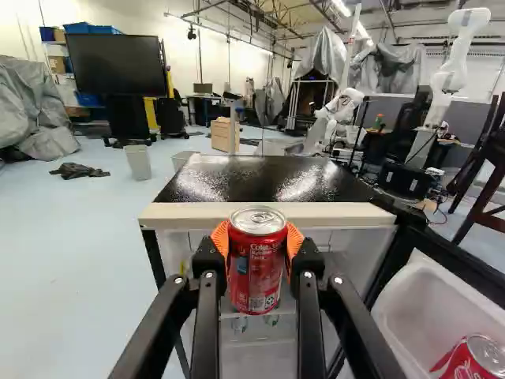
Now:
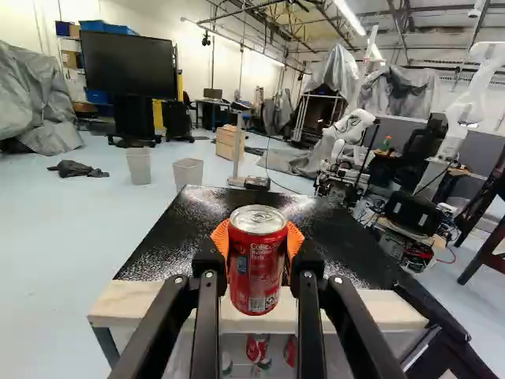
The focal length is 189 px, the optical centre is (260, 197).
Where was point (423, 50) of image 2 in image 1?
[410, 27]
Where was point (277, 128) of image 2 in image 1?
[270, 118]
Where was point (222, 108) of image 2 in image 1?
[213, 102]
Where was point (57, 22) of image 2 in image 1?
[41, 28]
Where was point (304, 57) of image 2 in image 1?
[292, 43]
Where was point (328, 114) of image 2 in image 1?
[320, 100]
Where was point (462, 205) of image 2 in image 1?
[454, 174]
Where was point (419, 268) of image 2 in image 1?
hidden
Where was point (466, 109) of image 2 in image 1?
[449, 77]
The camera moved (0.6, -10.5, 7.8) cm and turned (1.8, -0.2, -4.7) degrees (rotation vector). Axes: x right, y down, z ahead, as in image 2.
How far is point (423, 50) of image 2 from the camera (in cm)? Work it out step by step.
In image 1: (410, 27)
Lens distortion: too large to triangulate
Depth: about 596.4 cm
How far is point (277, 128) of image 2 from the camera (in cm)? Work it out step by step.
In image 1: (270, 118)
Lens distortion: small
With the camera's turn undone = (270, 118) rotated by (-1.8, 0.2, 4.7) degrees = (277, 126)
Shift in y = 126 - 128 = -2 px, too small to triangulate
Depth: about 777.5 cm
